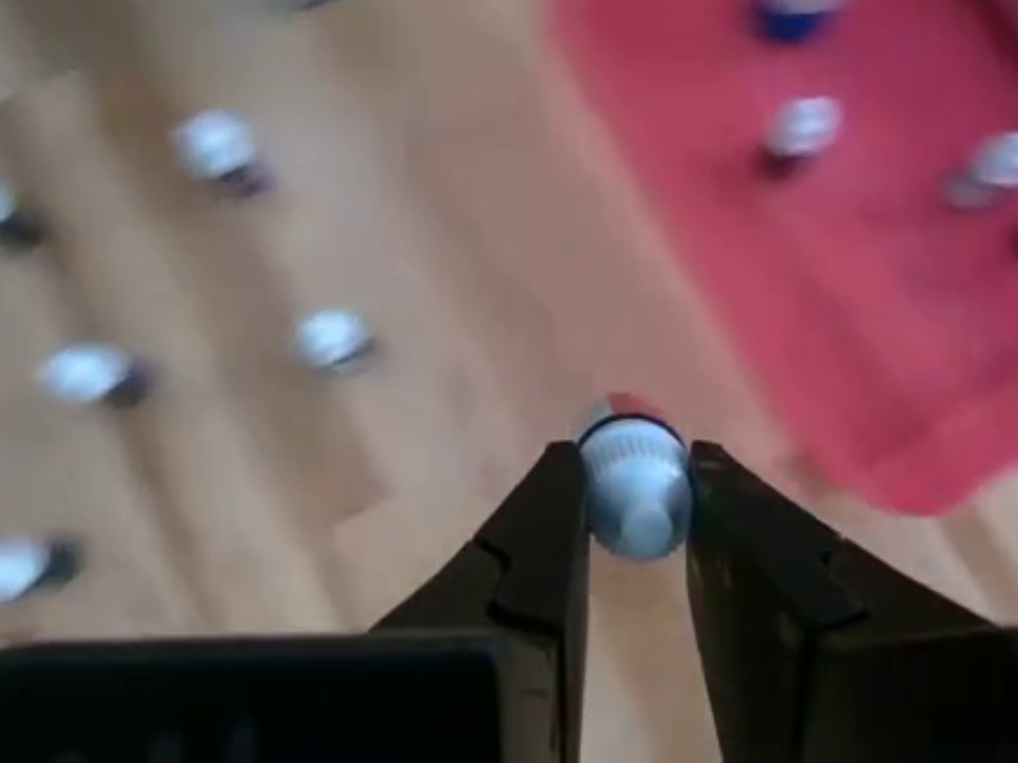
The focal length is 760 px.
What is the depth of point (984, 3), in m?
0.33
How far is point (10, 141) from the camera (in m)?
0.32
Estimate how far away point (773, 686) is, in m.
0.07
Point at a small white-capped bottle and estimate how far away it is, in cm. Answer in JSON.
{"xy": [1014, 157], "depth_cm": 27.7}
